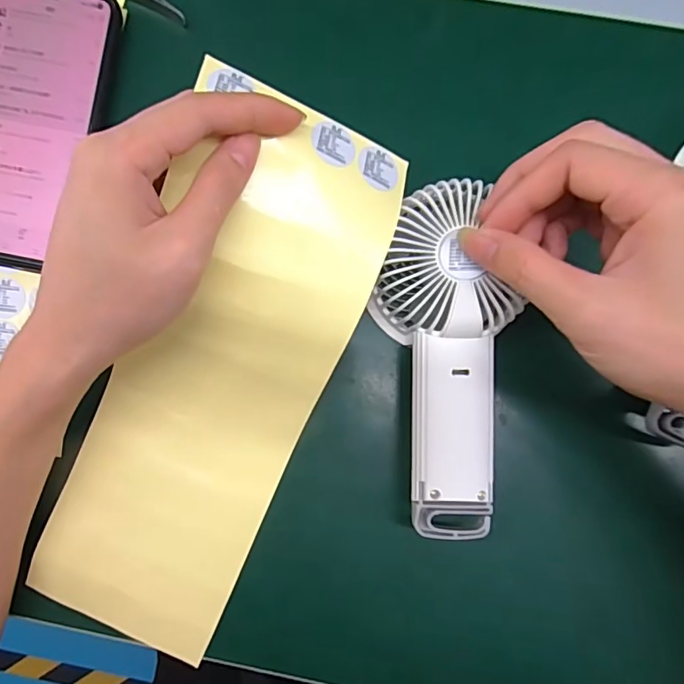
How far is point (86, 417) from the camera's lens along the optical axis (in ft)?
0.847

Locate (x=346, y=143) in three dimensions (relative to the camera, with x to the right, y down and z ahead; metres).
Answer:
(0.000, -0.094, 0.248)

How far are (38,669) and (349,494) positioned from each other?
1093 millimetres

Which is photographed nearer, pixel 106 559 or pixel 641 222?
pixel 641 222

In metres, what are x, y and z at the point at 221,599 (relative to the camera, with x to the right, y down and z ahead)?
(-0.068, 0.144, 0.262)

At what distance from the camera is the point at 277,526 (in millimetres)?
273

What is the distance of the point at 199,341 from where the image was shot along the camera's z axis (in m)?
0.253

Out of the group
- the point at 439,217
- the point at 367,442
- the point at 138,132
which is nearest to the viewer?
the point at 138,132

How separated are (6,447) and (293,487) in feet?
0.486

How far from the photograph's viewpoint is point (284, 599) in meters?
0.271

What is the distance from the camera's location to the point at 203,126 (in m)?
0.199

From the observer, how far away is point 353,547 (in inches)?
11.10

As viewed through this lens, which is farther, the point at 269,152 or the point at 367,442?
the point at 367,442

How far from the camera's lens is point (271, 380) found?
26.4cm

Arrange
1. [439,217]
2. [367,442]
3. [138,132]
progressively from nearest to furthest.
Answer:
[138,132] → [439,217] → [367,442]

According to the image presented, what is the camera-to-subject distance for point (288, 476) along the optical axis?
27.6cm

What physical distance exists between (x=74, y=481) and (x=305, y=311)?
16.2 centimetres

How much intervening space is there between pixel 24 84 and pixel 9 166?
0.048 m

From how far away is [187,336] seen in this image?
9.90 inches

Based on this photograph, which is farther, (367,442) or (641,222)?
(367,442)

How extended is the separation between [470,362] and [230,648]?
8.03 inches

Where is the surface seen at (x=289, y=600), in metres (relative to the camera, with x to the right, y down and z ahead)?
(-0.031, 0.147, 0.272)

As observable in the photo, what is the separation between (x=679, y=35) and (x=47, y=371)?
0.369 metres
